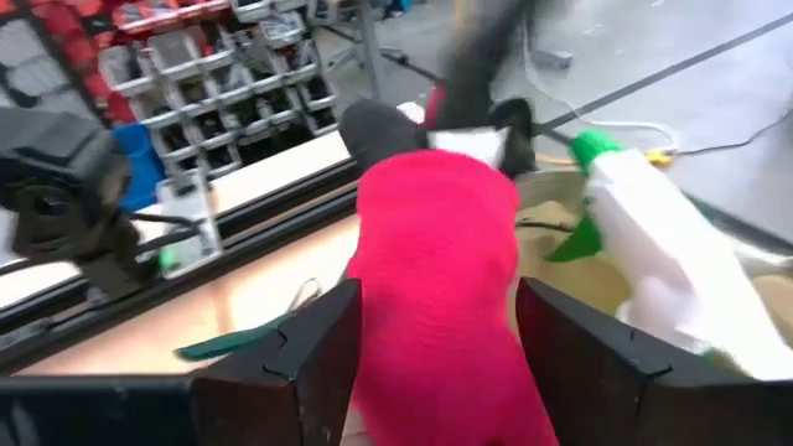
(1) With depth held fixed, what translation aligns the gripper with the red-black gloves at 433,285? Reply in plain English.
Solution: Jog 0.001 meters left and 0.002 meters up.
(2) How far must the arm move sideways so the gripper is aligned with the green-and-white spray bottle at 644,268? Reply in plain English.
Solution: About 0.066 meters right, I think.
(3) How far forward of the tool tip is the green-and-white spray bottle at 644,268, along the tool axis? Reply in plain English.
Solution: Close to 0.015 meters.
